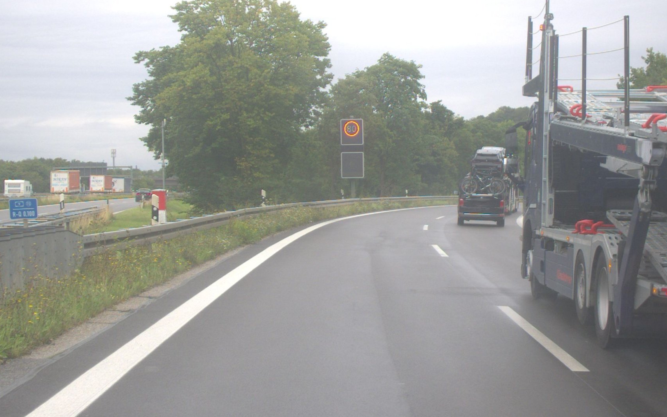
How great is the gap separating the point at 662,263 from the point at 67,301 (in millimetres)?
6481

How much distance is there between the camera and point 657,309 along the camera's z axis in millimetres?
10696

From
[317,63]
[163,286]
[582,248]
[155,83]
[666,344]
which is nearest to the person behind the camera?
[666,344]

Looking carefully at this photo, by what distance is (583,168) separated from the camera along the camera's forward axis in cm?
1631

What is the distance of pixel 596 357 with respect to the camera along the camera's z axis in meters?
12.3

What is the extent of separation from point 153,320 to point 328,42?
38.3m

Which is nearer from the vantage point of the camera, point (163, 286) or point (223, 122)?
point (163, 286)

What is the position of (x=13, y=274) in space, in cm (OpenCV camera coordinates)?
(-337, 69, 1417)

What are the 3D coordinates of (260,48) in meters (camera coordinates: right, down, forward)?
(-2.82, -6.13, 51.74)

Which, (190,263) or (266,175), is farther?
(266,175)

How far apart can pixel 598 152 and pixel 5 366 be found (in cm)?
656

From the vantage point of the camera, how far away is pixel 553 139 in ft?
55.8

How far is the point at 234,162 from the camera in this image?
58.2 m

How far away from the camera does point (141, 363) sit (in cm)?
1136

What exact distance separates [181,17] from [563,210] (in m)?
39.1

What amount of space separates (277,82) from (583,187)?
110 ft

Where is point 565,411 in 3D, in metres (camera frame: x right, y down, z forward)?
(1.62, 1.41, 9.39)

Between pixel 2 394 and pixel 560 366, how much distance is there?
4.76 meters

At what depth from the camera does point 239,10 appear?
4957 centimetres

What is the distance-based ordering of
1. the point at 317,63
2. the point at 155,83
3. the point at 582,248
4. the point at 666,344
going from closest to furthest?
the point at 666,344 → the point at 582,248 → the point at 317,63 → the point at 155,83

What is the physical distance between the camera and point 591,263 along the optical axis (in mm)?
13735

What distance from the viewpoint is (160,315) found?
1543 cm

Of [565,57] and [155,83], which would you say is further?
[155,83]
